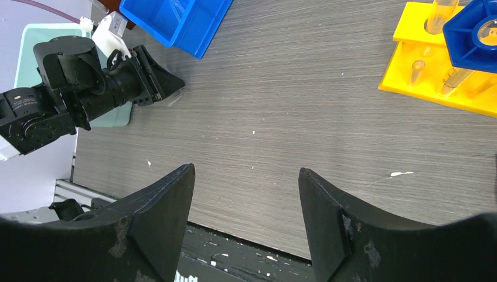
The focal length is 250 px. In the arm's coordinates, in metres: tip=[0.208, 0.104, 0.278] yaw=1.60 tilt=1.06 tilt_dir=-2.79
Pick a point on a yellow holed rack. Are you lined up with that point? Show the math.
Yellow holed rack: pixel (432, 53)
Where the gripper would land if lowered straight down: (336, 168)
Gap right in the picture ~ 0.125 m
Gap up in the picture ~ 0.144 m
Picture right, in the arm's axes = (cos(yaw), sin(yaw)) = (cos(1.60), sin(1.60)) = (-0.029, 1.000)
Picture up, in the arm's axes = (-sin(yaw), cos(yaw)) = (-1.000, -0.029)
Move = gap right * picture right + gap up * picture up = 0.125 * (-0.029, 1.000) + 0.144 * (-1.000, -0.029) = (-0.148, 0.121) m
New position = tip + move = (0.208, 0.104) + (-0.148, 0.121) = (0.060, 0.225) m
Distance to move = sqrt((-0.148)**2 + 0.121**2) = 0.191 m
Lined up (within 0.02 m)? 0.191 >= 0.02, so no
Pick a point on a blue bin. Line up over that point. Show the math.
Blue bin: pixel (181, 22)
Where the gripper would land if lowered straight down: (336, 168)
Gap right in the picture ~ -0.232 m
Gap up in the picture ~ 0.250 m
Picture right, in the arm's axes = (cos(yaw), sin(yaw)) = (cos(1.60), sin(1.60)) = (-0.029, 1.000)
Picture up, in the arm's axes = (-sin(yaw), cos(yaw)) = (-1.000, -0.029)
Move = gap right * picture right + gap up * picture up = -0.232 * (-0.029, 1.000) + 0.250 * (-1.000, -0.029) = (-0.243, -0.239) m
New position = tip + move = (0.208, 0.104) + (-0.243, -0.239) = (-0.035, -0.135) m
Distance to move = sqrt((-0.243)**2 + (-0.239)**2) = 0.341 m
Lined up already (within 0.02 m)? 0.341 >= 0.02, so no
